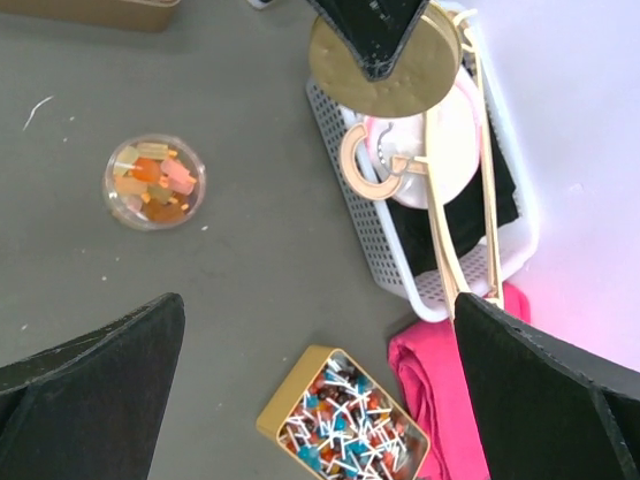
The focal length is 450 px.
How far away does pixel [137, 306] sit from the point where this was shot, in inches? 16.8in.
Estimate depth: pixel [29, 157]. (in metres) 0.392m.
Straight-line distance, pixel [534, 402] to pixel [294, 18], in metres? 0.562m.
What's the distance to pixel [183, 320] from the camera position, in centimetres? 15.1cm.
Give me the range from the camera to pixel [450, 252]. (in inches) 19.0in.
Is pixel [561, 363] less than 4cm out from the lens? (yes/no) No.
